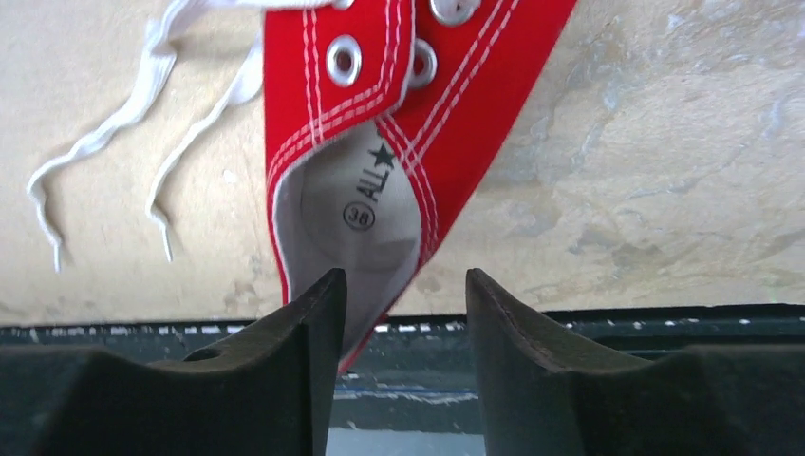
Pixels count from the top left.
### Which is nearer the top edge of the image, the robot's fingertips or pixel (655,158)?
pixel (655,158)

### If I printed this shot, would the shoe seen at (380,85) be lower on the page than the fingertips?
no

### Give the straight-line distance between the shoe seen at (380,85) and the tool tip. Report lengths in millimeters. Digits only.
78

